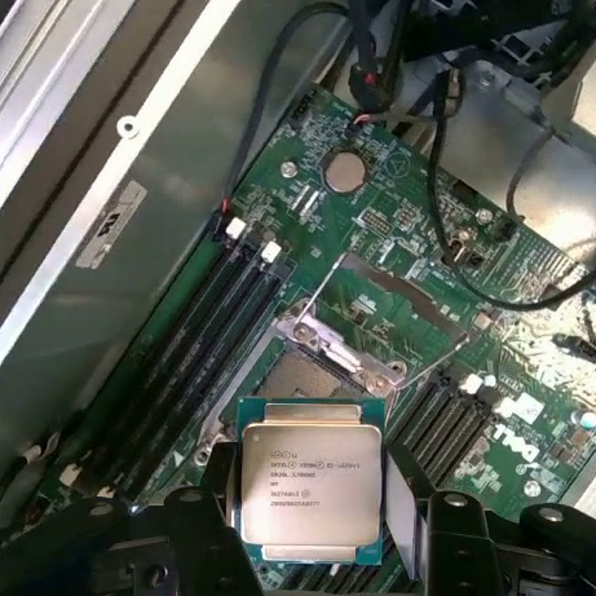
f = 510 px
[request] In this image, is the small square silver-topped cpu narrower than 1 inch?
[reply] no
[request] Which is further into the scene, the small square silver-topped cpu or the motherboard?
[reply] the motherboard
